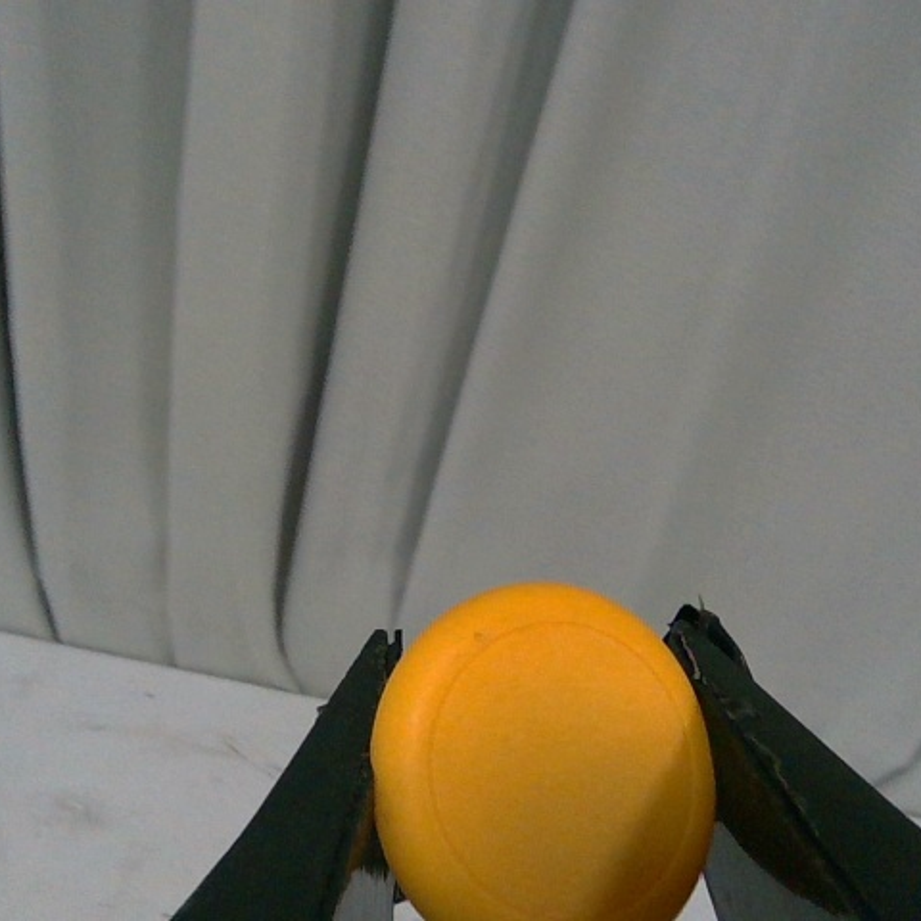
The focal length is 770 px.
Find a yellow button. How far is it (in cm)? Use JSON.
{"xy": [542, 753], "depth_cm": 7.4}
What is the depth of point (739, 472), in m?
0.399
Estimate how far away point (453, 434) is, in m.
0.395
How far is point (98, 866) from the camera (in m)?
0.392
